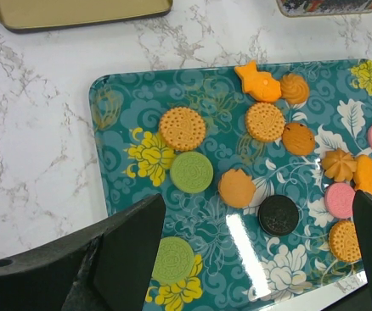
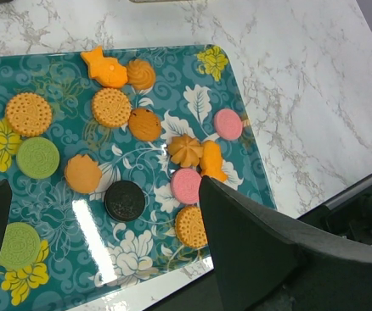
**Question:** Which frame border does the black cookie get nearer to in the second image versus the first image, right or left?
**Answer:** Left.

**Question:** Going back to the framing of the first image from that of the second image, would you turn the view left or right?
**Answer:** Left.

